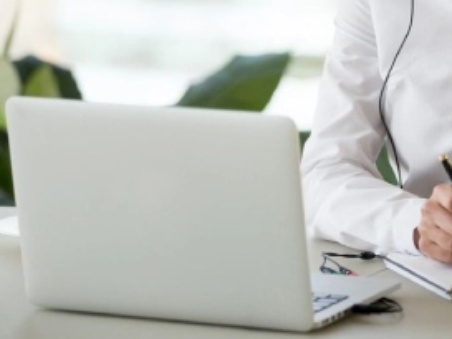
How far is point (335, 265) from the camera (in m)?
4.001
